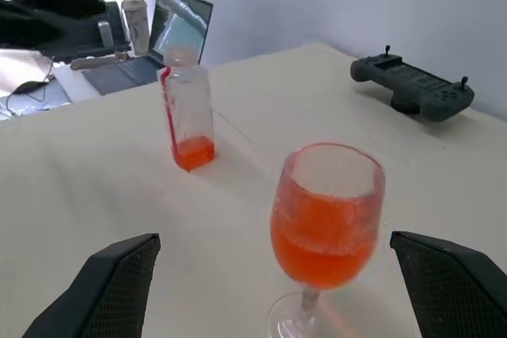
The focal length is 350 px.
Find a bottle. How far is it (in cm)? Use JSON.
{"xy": [184, 79], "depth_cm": 39.8}
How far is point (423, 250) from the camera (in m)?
0.087
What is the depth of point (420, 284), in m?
0.089
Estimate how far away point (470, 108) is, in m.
0.590
